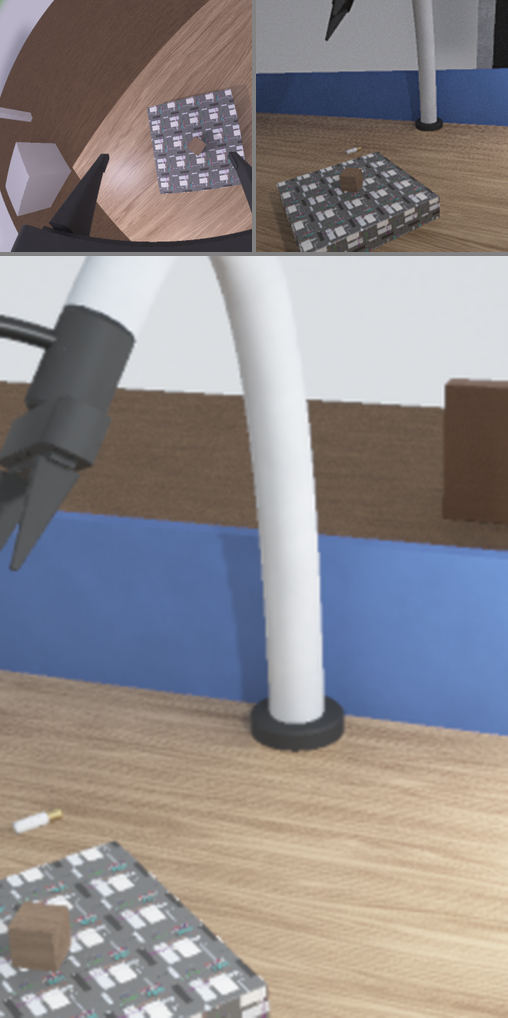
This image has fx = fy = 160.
Operator: closer one? the surface at (159, 129) / the cube at (197, 145)
[A] the cube at (197, 145) [B] the surface at (159, 129)
Robot: A
Operator: The surface at (108, 24) or the surface at (211, 192): which one is nearer the camera?
[A] the surface at (108, 24) [B] the surface at (211, 192)
Robot: B
Operator: Is the box at (203, 124) less than 200 mm from the camera?
[A] No [B] Yes
Robot: A
Operator: Estimate how far from the lens the surface at (111, 207) is.
[A] 364 mm [B] 533 mm
Robot: B
